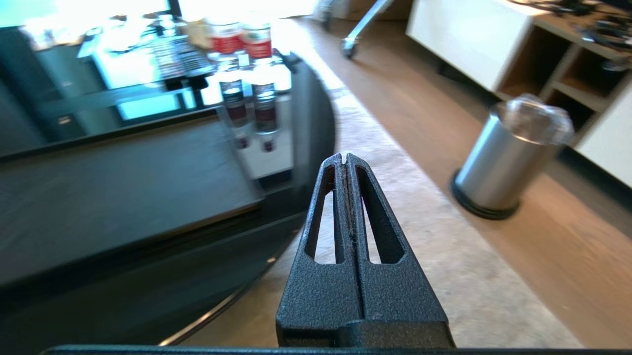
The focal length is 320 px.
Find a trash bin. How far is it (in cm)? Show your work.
Pixel: (508, 158)
Opposite edges: (467, 209), (545, 105)
Apparent size = √((545 - 467)² + (209 - 105)²) = 130 px
Real size ≈ 37.4 cm
Distance = focal length · real size / apparent size = 320 · 37.4 / 130 = 92.1 cm
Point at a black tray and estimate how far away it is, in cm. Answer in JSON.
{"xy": [113, 172], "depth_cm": 47.1}
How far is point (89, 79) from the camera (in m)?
0.70
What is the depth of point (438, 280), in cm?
87.5
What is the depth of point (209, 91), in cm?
66.7
